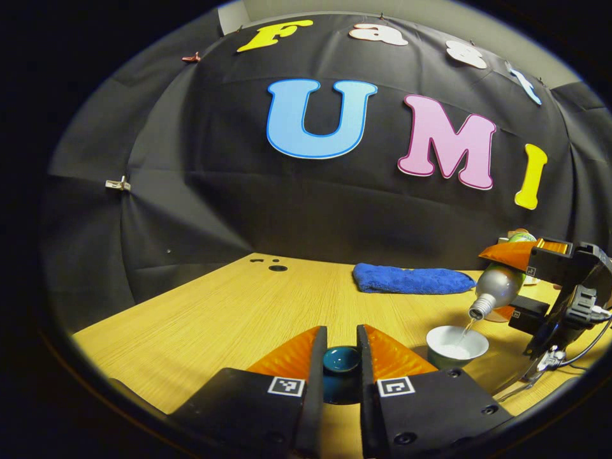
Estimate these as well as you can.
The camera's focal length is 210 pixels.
Input: I want the one farther from the camera, the white teacup located at 458,344 or the dark teal teacup lid located at 341,359. Answer in JSON.
Output: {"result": "white teacup"}
Input: I want the one farther from the camera, the wooden table located at 222,319 or the blue towel located at 410,278. Answer in JSON.
Output: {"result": "blue towel"}
Input: I want the one farther from the camera, the spot at pixel 254,328 or the spot at pixel 333,264. Answer in JSON.
Output: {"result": "spot at pixel 333,264"}
Input: I want the one farther from the camera, the spot at pixel 404,247 or the spot at pixel 267,362. Answer in JSON.
Output: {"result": "spot at pixel 404,247"}
Input: Camera-to-spot at pixel 336,199 range in inches? Answer in JSON.
Output: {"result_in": 23.2}
Input: Let me check the distance from the wooden table located at 222,319 to the dark teal teacup lid located at 341,359. Measure in inches. Answer in JSON.
Output: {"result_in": 9.5}
Input: How far away from the viewer does the spot at pixel 234,211 sit in inches? Answer in JSON.
Output: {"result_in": 25.4}
